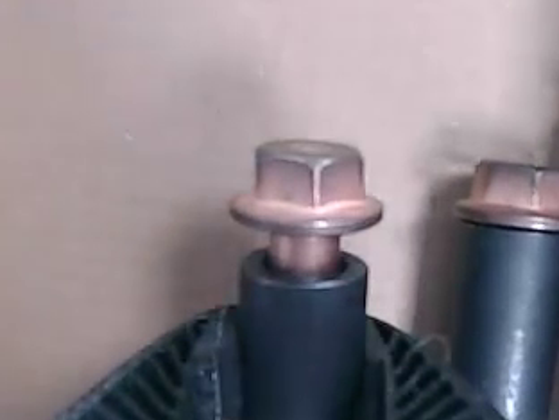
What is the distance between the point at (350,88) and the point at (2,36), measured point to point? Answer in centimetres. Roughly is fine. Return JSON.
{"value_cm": 7}
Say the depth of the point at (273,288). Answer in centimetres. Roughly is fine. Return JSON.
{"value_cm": 12}
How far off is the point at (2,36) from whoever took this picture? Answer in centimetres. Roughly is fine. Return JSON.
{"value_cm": 17}
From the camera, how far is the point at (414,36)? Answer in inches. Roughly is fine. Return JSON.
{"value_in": 6}
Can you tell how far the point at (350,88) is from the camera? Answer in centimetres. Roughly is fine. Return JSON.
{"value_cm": 15}
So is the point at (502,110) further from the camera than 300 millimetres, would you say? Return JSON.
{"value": false}
